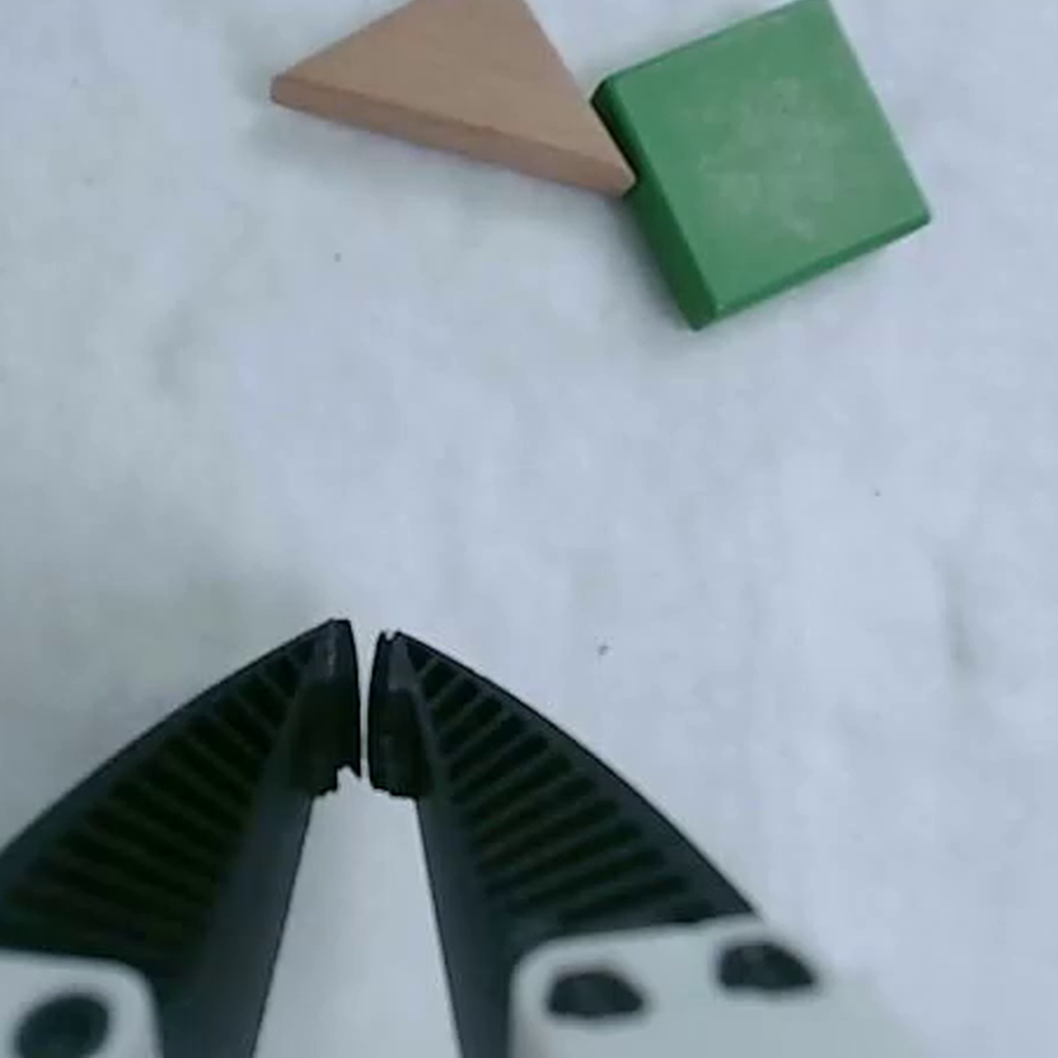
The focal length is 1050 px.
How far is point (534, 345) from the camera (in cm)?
14.1
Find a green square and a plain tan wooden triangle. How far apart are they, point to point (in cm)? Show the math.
Green square: at (752, 132), depth ≈ 14.0 cm
Plain tan wooden triangle: at (462, 73), depth ≈ 13.5 cm
Gap across the image ≈ 3.9 cm
Depth gap = 14.0 - 13.5 = 0.5 cm
Straight-line distance = √(gap across the image² + depth gap²) = √(3.9² + 0.5²) = 3.9 cm
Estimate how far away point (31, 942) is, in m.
0.081
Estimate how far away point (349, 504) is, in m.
0.137
